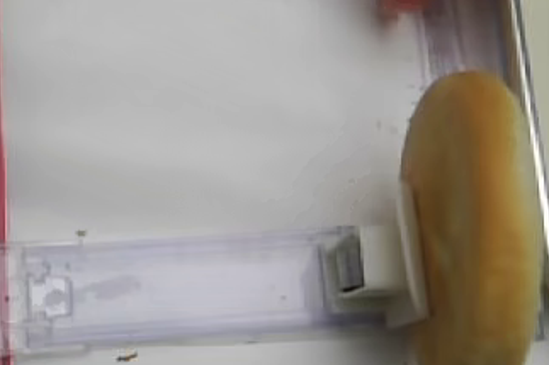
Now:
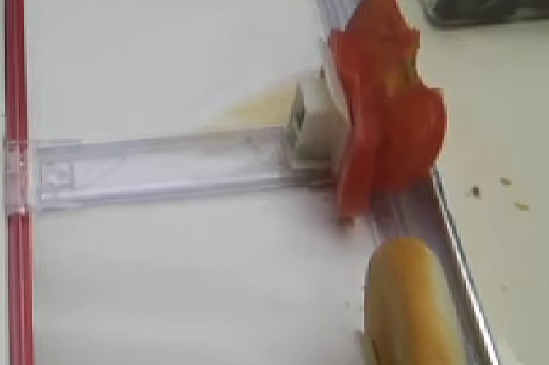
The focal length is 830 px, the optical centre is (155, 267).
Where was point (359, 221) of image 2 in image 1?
[405, 17]
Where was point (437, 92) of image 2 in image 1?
out of view
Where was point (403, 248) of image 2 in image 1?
[481, 90]
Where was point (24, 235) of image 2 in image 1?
out of view
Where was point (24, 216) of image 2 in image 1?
out of view
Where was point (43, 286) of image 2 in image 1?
[14, 81]
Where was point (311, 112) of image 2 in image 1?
out of view
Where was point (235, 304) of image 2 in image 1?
[246, 117]
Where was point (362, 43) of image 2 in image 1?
out of view
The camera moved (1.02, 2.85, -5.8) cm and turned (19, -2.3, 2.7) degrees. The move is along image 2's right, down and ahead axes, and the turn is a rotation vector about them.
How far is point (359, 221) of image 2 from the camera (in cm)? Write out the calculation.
In image 1: (405, 17)
Lens distortion: small
With the camera's turn undone = (405, 17) rotated by (-19, 2.3, -2.7) degrees = (425, 286)
Shift in x = 425 − 359 = 66 px
Pixels from centre = 425 − 155 = 270 px
Depth = (focal length × move right − pixels from centre × move ahead) ÷ shift = (830 × 1.02 − 270 × (-5.8)) ÷ 66 = (846.6 − (-1566)) ÷ 66 = 2412.6 ÷ 66 = 36.6 cm
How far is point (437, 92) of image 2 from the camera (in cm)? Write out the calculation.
In image 1: out of view, so can't triangulate
Depth ≈ 33.9 cm
